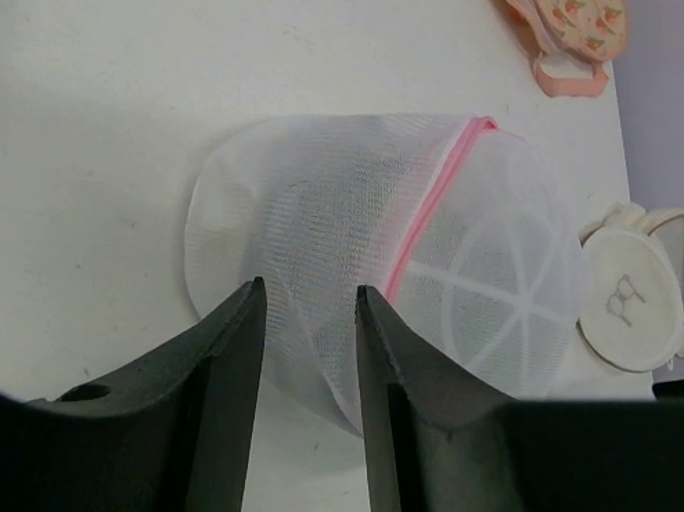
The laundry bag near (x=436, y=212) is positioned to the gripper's right.
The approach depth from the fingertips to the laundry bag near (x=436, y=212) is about 6 centimetres.
